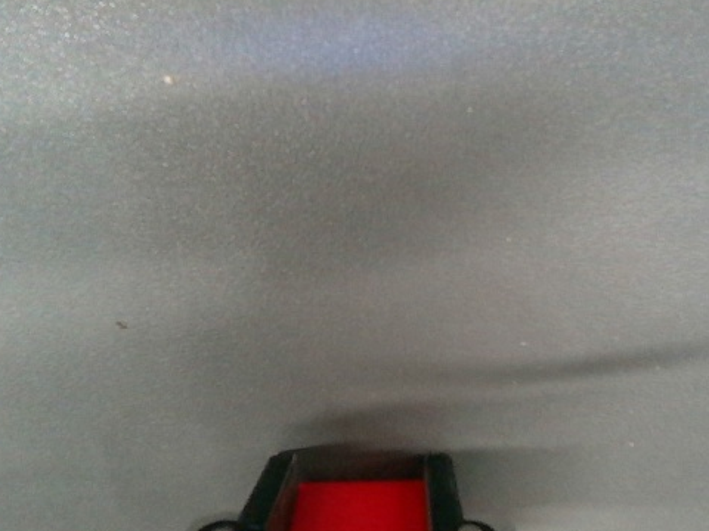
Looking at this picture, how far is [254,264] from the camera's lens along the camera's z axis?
13.1cm

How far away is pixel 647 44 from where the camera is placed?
0.108m

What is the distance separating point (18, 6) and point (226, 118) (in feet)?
0.146

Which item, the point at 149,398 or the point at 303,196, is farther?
the point at 149,398

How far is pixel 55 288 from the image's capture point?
138 millimetres

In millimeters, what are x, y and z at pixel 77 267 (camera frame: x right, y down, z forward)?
(-64, 1, 136)

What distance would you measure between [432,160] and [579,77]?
0.107 feet

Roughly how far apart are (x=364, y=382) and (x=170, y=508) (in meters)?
0.070

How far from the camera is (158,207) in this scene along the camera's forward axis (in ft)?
0.422

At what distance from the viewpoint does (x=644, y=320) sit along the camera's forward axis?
127mm

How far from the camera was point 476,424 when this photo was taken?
14.1cm

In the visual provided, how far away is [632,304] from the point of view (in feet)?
0.415

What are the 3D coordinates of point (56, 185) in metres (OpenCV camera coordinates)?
(-0.065, -0.017, 0.129)

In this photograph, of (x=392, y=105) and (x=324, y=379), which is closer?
(x=392, y=105)

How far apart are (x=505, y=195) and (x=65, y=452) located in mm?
133

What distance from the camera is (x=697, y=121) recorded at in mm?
112

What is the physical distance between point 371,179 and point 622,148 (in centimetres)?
5.2

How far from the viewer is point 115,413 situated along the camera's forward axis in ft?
0.490

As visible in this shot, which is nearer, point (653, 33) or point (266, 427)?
point (653, 33)

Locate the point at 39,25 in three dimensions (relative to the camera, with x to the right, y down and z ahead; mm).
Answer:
(-62, -47, 118)

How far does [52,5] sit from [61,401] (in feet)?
0.308
